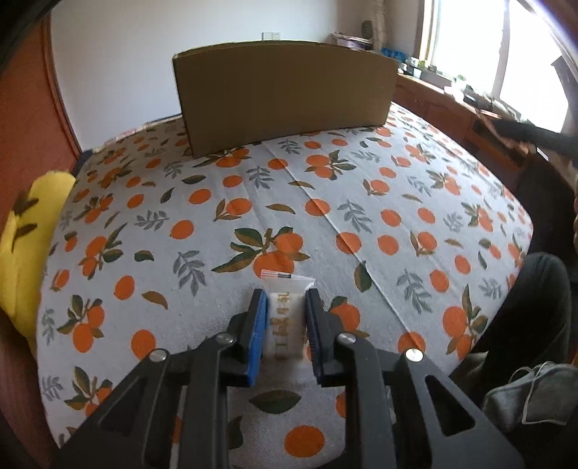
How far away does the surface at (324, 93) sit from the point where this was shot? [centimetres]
22.6 cm.
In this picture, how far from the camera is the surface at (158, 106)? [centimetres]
138.2 cm.
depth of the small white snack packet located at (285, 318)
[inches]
4.4 in.
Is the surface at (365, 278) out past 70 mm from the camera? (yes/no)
Yes.
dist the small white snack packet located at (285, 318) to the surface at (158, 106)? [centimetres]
202.9 cm.
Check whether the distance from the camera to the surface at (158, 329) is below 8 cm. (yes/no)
No.
